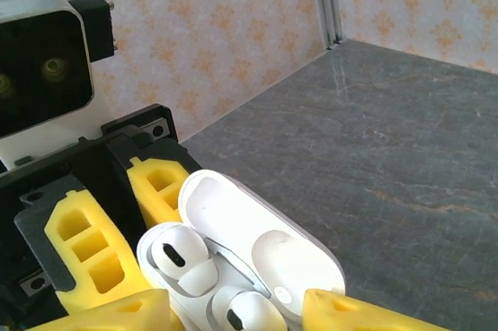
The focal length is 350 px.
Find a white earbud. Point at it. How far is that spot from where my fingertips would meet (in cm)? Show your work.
Where the fingertips would meet: pixel (237, 304), depth: about 9.3 cm
White earbud: pixel (180, 252), depth: about 10.2 cm
Forward = object depth - fingertip depth = 10.2 - 9.3 = 0.9 cm
Right of the fingertips: about -1.7 cm
Down from the fingertips: about -1.2 cm
Total distance = sqrt(forward^2 + right^2 + down^2) = sqrt(0.9^2 + (-1.7)^2 + (-1.2)^2) = 2.3 cm
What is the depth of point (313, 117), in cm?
64.2
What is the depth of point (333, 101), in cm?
65.7
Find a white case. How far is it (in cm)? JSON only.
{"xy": [275, 252], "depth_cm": 10.2}
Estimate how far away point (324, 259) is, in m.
0.09
